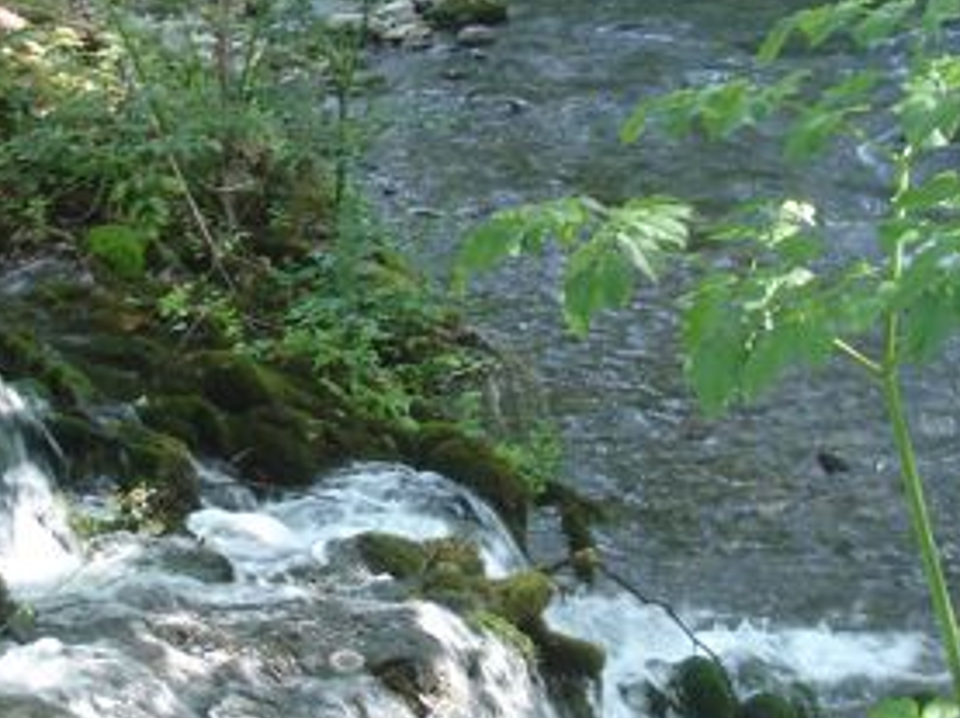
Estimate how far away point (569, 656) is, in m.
6.094
